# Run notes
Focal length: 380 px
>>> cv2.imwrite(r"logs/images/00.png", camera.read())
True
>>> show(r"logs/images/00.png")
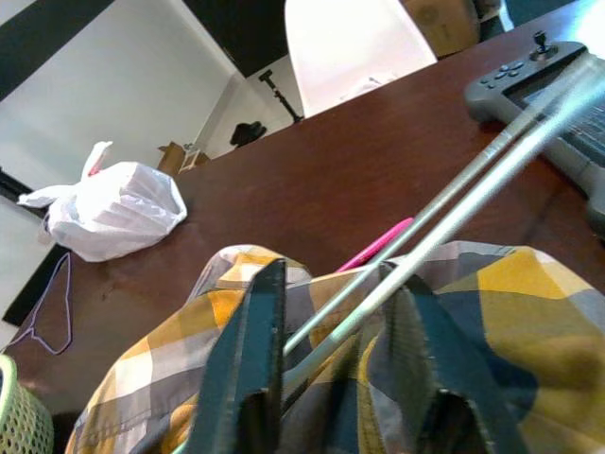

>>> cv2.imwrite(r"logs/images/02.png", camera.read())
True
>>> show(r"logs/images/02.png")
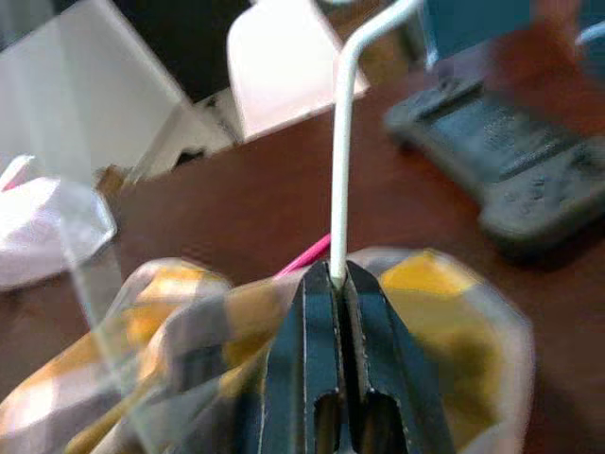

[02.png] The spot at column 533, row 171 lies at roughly 25.6 centimetres from the camera.
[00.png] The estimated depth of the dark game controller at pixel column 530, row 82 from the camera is 33.5 centimetres.
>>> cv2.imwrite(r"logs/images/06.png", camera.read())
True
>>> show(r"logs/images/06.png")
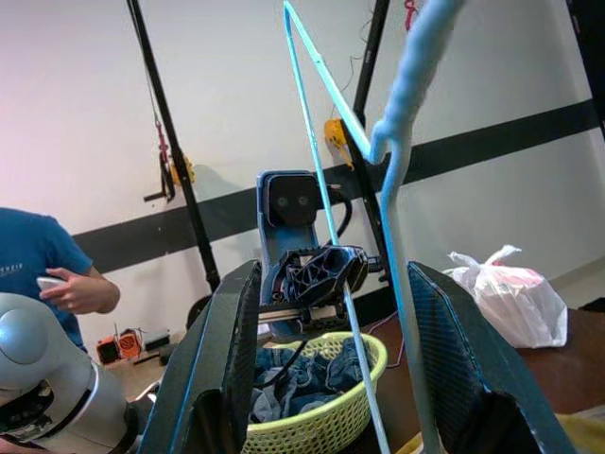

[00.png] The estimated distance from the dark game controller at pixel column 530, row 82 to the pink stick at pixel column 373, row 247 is 19.8 centimetres.
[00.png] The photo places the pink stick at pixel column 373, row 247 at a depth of 35.3 centimetres.
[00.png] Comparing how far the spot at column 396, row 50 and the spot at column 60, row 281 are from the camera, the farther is the spot at column 396, row 50.
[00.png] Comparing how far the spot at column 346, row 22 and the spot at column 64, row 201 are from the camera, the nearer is the spot at column 64, row 201.
